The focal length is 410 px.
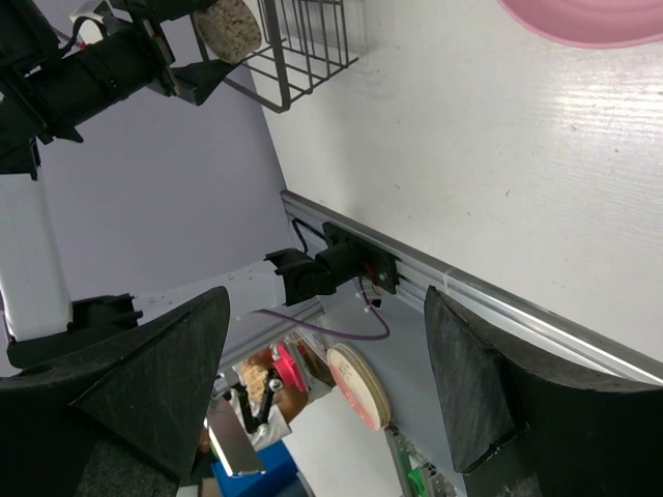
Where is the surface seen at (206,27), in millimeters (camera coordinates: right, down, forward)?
(-144, -239, 440)

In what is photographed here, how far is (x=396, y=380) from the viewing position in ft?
2.591

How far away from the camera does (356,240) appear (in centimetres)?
64.3

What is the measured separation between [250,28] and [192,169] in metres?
0.393

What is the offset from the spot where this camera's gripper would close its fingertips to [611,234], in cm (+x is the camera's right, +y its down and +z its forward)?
(20.2, -2.7, 14.2)

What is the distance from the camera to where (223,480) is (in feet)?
8.529

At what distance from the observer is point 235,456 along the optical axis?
3.263ft

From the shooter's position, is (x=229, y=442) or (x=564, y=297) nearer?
(x=564, y=297)

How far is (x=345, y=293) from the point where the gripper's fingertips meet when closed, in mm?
677

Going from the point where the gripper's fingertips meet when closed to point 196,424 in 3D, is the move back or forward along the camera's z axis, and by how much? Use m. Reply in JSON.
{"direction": "back", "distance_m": 0.033}

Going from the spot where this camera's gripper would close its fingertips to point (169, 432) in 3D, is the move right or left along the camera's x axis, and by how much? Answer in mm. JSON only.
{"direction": "left", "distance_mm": 36}

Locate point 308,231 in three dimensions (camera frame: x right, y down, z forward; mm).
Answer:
(-63, -31, 840)

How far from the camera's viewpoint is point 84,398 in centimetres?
6.6

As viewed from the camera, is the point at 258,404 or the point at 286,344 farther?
the point at 258,404

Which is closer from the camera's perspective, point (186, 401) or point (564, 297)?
point (186, 401)

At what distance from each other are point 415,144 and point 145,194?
1.793 feet

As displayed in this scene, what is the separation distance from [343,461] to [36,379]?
2.119m

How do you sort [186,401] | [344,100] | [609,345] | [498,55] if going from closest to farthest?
[186,401]
[498,55]
[609,345]
[344,100]

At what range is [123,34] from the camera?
1.346 ft

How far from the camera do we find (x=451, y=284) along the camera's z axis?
0.487 m

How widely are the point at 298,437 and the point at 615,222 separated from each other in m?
2.621

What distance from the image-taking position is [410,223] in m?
0.510

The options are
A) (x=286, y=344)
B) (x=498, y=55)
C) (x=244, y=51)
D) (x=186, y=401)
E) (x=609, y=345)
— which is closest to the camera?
(x=186, y=401)

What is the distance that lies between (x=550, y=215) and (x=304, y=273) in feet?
1.143

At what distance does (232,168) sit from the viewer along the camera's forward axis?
32.35 inches

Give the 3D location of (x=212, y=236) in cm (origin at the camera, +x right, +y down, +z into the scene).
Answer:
(-26.1, -2.1, 84.4)

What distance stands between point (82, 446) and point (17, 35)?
0.432 metres
